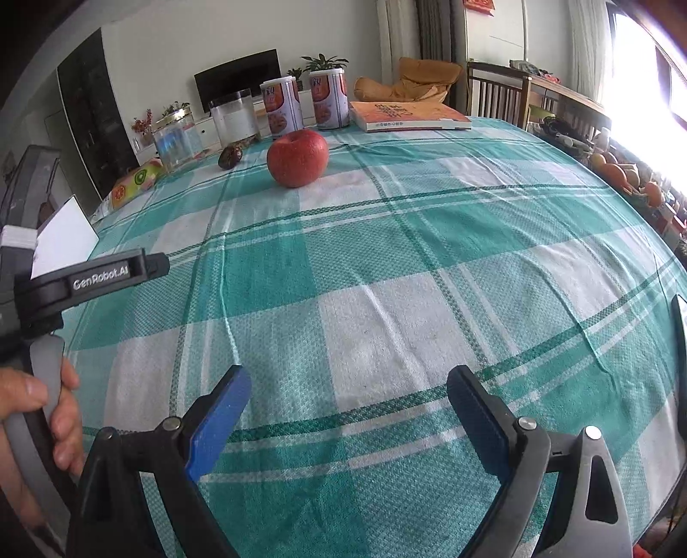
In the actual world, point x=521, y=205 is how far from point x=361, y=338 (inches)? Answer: 8.6 in
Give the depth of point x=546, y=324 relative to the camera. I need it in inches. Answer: 5.2 in from the camera.
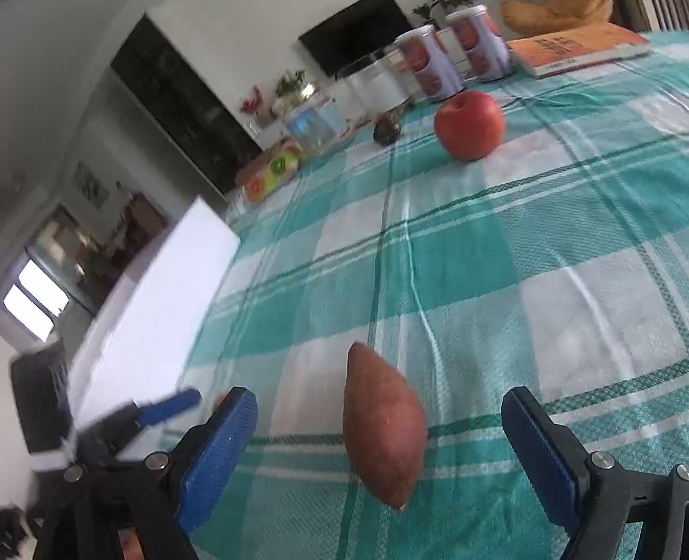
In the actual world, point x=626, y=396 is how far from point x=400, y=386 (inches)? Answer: 4.1 in
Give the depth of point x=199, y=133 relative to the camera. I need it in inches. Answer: 119.0 in from the camera.
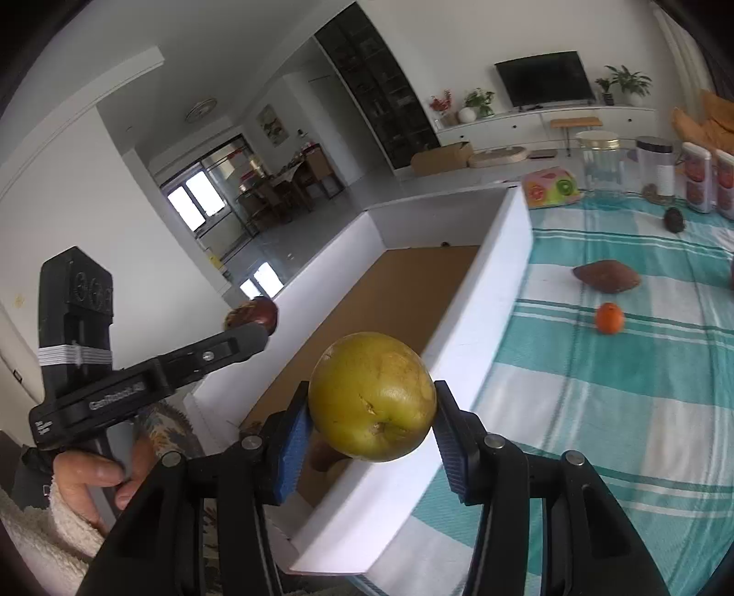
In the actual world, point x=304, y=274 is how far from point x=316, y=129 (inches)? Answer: 165.7 in
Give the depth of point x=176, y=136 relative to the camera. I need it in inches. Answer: 118.9 in from the camera.
